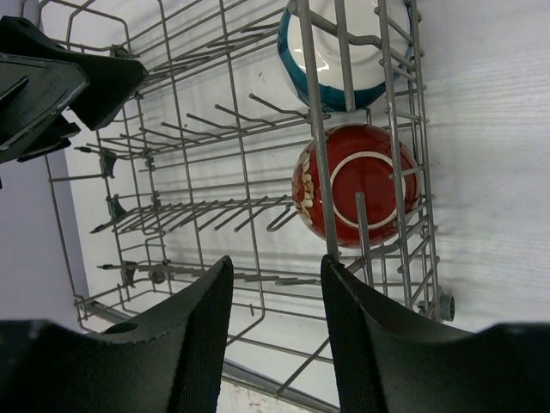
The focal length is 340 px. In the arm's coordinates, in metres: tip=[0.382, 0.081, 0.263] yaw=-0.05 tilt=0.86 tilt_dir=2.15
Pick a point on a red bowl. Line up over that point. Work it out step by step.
Red bowl: pixel (357, 148)
Going straight down, the gripper lands at: (374, 206)
Gap right in the image ≈ -0.015 m
Gap up in the image ≈ 0.042 m
Image right, in the arm's axes = (cos(yaw), sin(yaw)) = (cos(-0.05), sin(-0.05)) = (0.999, -0.050)
Image up, in the arm's axes = (-sin(yaw), cos(yaw)) = (0.050, 0.999)
Move = gap right × image right + gap up × image up = -0.015 × (0.999, -0.050) + 0.042 × (0.050, 0.999) = (-0.013, 0.043) m
New position = tip + move = (0.382, 0.081) + (-0.013, 0.043) = (0.369, 0.124) m
Length of the move = √((-0.013)² + 0.043²) = 0.045 m
Already lined up (within 0.02 m)? 0.045 ≥ 0.02, so no
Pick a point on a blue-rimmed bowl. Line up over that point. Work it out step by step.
Blue-rimmed bowl: pixel (363, 23)
Going straight down, the gripper lands at: (374, 206)
Gap right in the image ≈ -0.015 m
Gap up in the image ≈ 0.127 m
Image right, in the arm's axes = (cos(yaw), sin(yaw)) = (cos(-0.05), sin(-0.05)) = (0.999, -0.050)
Image up, in the arm's axes = (-sin(yaw), cos(yaw)) = (0.050, 0.999)
Move = gap right × image right + gap up × image up = -0.015 × (0.999, -0.050) + 0.127 × (0.050, 0.999) = (-0.009, 0.128) m
New position = tip + move = (0.382, 0.081) + (-0.009, 0.128) = (0.373, 0.209) m
Length of the move = √((-0.009)² + 0.128²) = 0.128 m
Already lined up (within 0.02 m)? 0.128 ≥ 0.02, so no
